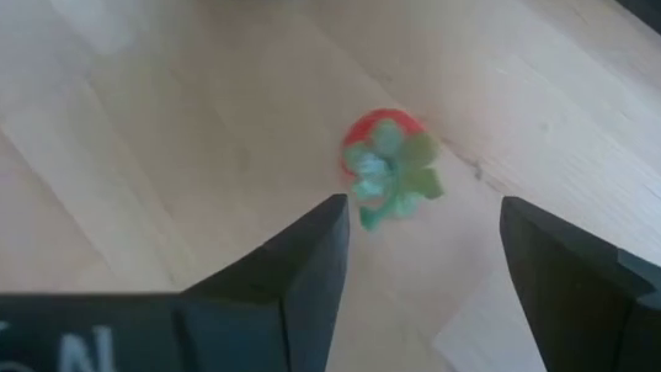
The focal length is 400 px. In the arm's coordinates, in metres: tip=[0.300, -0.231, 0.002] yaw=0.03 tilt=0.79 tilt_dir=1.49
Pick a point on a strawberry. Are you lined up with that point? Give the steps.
Strawberry: pixel (387, 164)
Spot straight below the gripper: (416, 233)
Gap right in the image ≈ -0.009 m
Gap up in the image ≈ 0.020 m
Image right, in the arm's axes = (cos(yaw), sin(yaw)) = (cos(0.03), sin(0.03)) = (1.000, 0.030)
Image up, in the arm's axes = (-sin(yaw), cos(yaw)) = (-0.030, 1.000)
Move = gap right * image right + gap up * image up = -0.009 * (1.000, 0.030) + 0.020 * (-0.030, 1.000) = (-0.010, 0.020) m
New position = tip + move = (0.300, -0.231) + (-0.010, 0.020) = (0.290, -0.211) m
Length of the move = sqrt((-0.010)^2 + 0.020^2) = 0.022 m
Lined up (within 0.02 m)? 0.022 >= 0.02, so no
